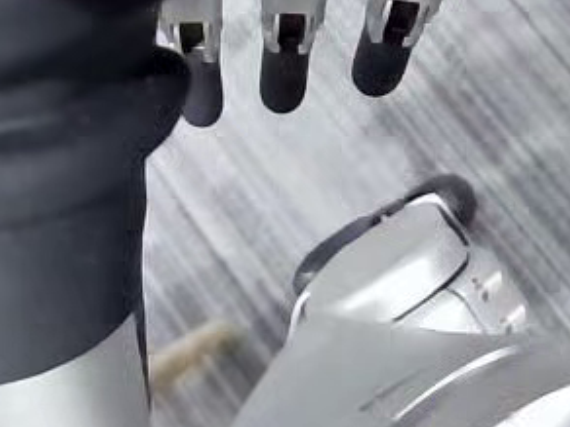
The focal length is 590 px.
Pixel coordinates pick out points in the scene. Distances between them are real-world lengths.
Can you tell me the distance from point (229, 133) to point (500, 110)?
0.878ft

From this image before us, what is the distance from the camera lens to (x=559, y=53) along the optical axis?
54.5 centimetres

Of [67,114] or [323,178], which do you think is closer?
[67,114]

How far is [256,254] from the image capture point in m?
0.609

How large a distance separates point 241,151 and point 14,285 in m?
0.565

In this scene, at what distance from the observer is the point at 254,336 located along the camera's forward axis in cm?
60.5

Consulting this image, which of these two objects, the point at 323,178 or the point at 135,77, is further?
the point at 323,178

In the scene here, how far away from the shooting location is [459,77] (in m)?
0.559

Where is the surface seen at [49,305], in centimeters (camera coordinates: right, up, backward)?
(-2.4, -0.9, -6.1)

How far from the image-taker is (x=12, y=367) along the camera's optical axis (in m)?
0.066

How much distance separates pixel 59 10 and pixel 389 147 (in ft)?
1.805

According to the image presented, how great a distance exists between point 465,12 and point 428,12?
0.461 m

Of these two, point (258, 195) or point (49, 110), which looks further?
point (258, 195)

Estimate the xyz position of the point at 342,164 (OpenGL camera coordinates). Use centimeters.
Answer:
(5.8, 4.9, -59.3)

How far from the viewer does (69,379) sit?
7.3cm

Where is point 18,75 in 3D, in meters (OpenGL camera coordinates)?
(-0.021, 0.011, -0.045)

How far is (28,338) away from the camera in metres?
0.064

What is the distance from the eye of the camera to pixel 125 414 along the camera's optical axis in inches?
3.52

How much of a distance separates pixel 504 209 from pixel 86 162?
558 mm

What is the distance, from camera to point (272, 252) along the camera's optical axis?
606 mm
